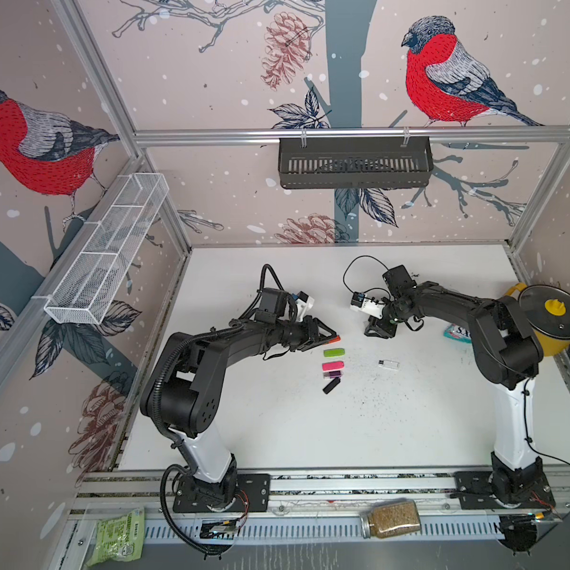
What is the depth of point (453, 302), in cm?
66.3
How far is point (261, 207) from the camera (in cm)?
115.9
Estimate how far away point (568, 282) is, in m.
0.975
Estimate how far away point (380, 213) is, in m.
1.189
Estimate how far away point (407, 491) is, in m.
0.760
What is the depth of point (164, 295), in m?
1.156
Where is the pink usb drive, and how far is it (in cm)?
(326, 366), 93.9 cm
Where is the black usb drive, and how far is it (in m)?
(330, 386), 0.900 m
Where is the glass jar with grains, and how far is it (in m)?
(391, 519), 0.676 m
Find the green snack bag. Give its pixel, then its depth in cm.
(126, 532), 69.9 cm
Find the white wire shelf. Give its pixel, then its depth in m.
(81, 301), 0.700 m
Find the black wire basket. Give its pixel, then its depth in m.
(304, 162), 0.960 m
